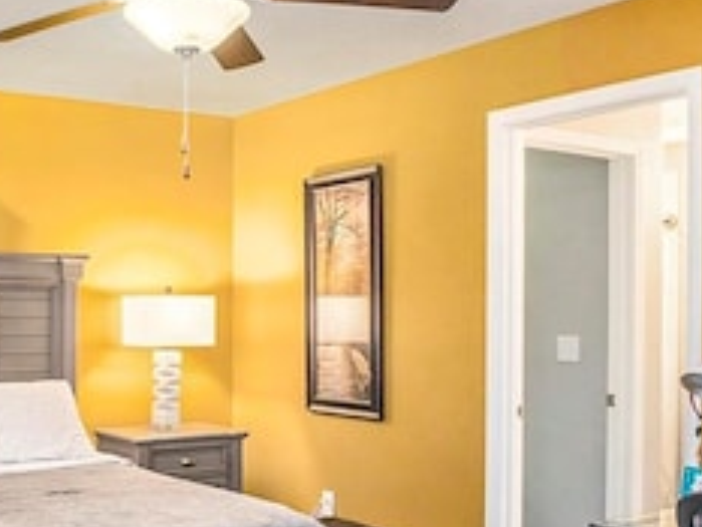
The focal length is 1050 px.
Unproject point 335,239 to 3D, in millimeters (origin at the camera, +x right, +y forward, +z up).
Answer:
(-90, 5225, 109)

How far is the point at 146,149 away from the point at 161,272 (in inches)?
26.5

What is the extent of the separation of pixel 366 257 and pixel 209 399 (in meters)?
1.47

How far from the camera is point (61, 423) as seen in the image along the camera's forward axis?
4515 millimetres

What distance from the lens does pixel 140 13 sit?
265cm

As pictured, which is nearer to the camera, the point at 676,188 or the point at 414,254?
the point at 414,254

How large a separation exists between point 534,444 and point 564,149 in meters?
1.55

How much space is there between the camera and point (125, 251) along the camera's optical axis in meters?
5.57

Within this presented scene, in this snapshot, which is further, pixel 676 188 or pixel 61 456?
pixel 676 188

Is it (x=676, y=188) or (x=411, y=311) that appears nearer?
(x=411, y=311)

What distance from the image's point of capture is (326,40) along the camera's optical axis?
4441 millimetres

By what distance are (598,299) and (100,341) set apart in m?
2.52

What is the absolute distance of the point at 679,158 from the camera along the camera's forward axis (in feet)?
19.9

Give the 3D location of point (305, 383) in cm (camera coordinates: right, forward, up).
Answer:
(-24, 544, -63)

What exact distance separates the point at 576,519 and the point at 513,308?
1.53 meters

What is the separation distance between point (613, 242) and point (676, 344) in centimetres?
77

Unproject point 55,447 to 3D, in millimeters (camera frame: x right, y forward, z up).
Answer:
(-1288, 4397, -801)

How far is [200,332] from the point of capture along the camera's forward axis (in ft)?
17.5

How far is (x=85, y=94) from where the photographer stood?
5.30 metres

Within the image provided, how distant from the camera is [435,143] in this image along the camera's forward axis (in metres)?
4.73

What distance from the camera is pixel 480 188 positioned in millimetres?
4492
